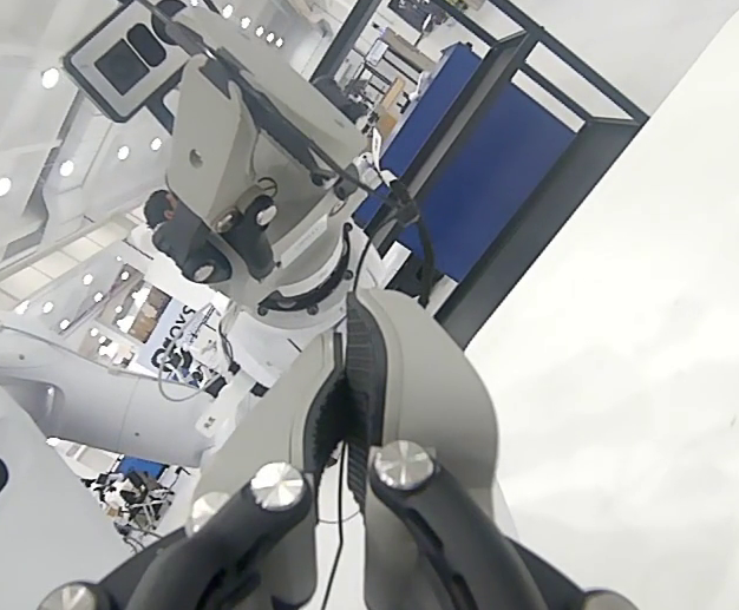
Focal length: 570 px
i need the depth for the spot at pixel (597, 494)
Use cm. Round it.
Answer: Maybe 46 cm.
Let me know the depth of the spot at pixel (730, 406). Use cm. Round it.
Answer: Somewhere near 41 cm.
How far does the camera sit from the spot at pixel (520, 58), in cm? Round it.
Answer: About 128 cm.
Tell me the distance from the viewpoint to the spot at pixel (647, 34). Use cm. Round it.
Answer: That's 256 cm.
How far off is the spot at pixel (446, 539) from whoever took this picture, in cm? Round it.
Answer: The depth is 8 cm.
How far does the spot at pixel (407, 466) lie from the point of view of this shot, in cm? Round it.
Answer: That's 9 cm.
